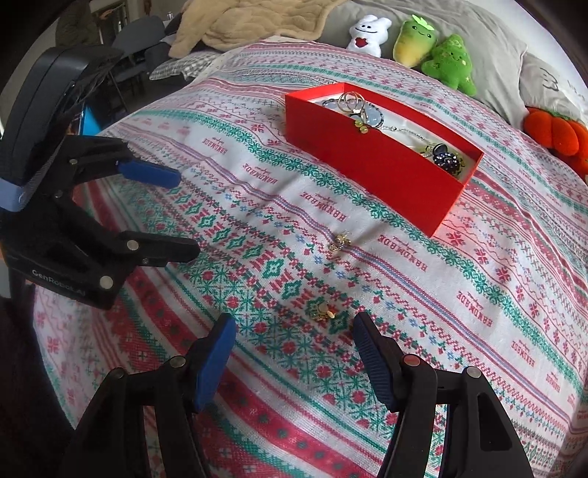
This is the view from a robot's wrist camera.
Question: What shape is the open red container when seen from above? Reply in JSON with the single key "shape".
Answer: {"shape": "rectangle"}

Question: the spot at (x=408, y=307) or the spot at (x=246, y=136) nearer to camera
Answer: Should be the spot at (x=408, y=307).

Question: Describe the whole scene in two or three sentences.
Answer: A bed or similar soft surface is covered with a patterned cloth in white, red and green, and an open red box holding jewelry sits on it. Two small gold-colored pieces lie on the cloth in front of the box, with black gripper parts at the left and bottom of the view. Plush toys and pillows are at the back.

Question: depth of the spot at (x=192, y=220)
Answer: Maybe 16.0 cm.

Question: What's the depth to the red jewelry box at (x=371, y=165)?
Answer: The red jewelry box at (x=371, y=165) sits about 15.9 cm away.

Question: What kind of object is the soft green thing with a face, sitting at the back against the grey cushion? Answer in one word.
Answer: Toy

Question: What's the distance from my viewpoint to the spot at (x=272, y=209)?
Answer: About 16.7 cm from the camera.

